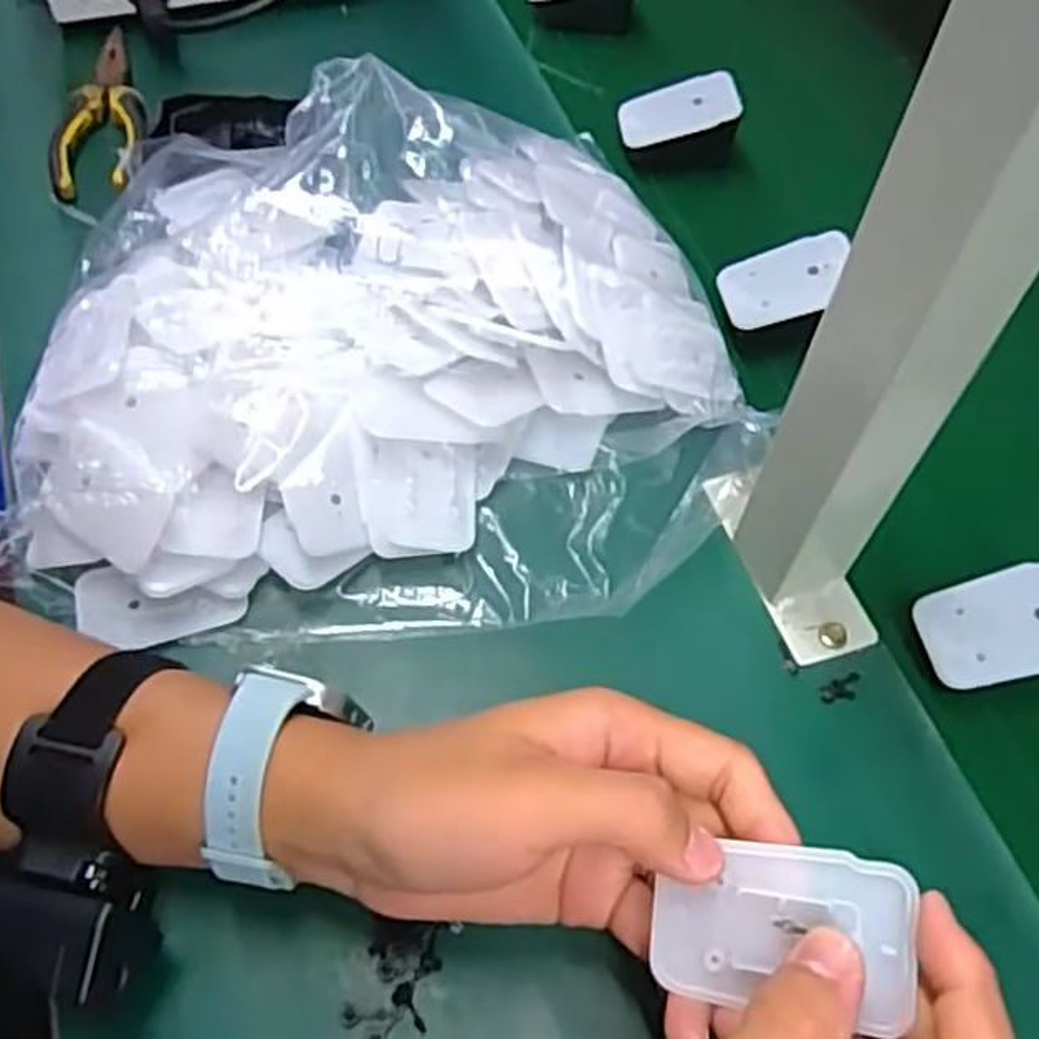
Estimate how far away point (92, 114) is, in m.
0.56
